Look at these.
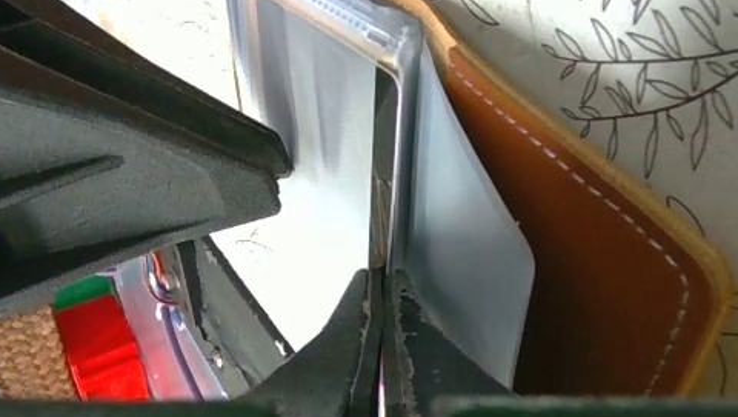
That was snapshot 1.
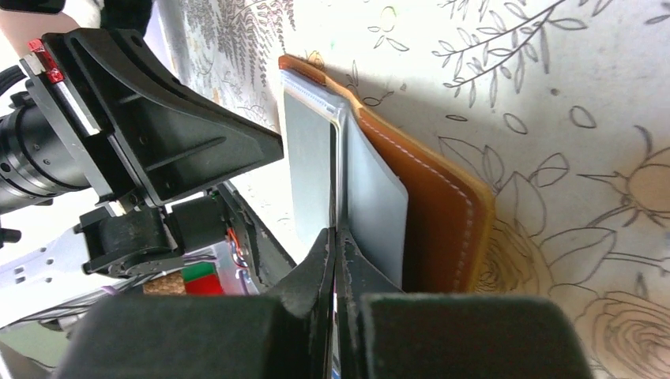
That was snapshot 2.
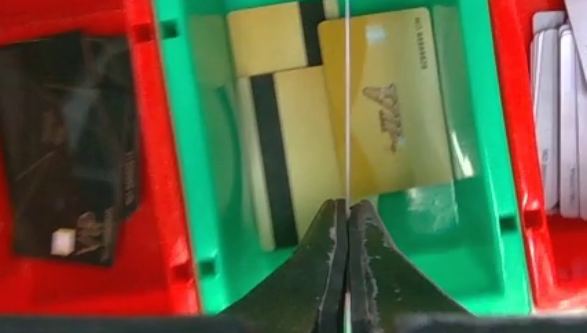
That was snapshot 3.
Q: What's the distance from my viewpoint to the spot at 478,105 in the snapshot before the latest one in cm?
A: 9.5
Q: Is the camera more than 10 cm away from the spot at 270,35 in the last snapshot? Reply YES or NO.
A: YES
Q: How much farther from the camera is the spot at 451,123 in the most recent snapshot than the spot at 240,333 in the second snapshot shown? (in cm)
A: 24.3
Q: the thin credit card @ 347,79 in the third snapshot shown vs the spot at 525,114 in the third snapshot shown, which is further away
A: thin credit card @ 347,79 in the third snapshot shown
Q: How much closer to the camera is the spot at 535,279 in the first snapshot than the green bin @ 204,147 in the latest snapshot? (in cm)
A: 10.2
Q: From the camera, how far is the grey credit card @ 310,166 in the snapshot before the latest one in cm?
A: 16.3
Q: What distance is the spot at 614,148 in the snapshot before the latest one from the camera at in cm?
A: 7.0
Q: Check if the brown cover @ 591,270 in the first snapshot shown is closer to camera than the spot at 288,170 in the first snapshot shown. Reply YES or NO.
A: YES
